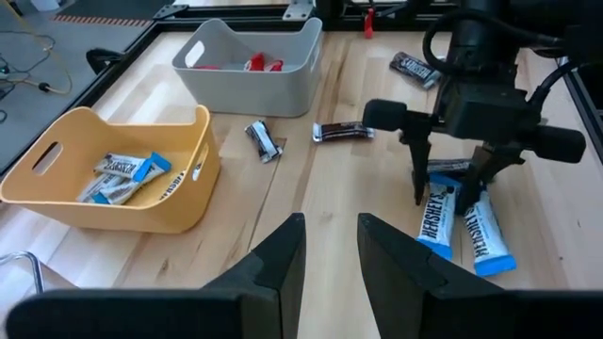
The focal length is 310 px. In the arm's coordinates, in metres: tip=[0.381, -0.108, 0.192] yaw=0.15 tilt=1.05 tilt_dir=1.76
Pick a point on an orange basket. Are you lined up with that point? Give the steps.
Orange basket: pixel (114, 179)
Where the gripper would land if lowered vertically: below the picture
Gap right in the picture ~ -0.266 m
Gap up in the picture ~ 0.186 m
Picture right, in the arm's axes = (cos(yaw), sin(yaw)) = (cos(0.15), sin(0.15)) = (0.989, 0.149)
Picture up, in the arm's axes = (-sin(yaw), cos(yaw)) = (-0.149, 0.989)
Move = gap right * picture right + gap up * picture up = -0.266 * (0.989, 0.149) + 0.186 * (-0.149, 0.989) = (-0.291, 0.144) m
New position = tip + move = (0.381, -0.108) + (-0.291, 0.144) = (0.090, 0.036) m
Distance to move = sqrt((-0.291)**2 + 0.144**2) = 0.325 m
Lined up (within 0.02 m)? 0.325 >= 0.02, so no
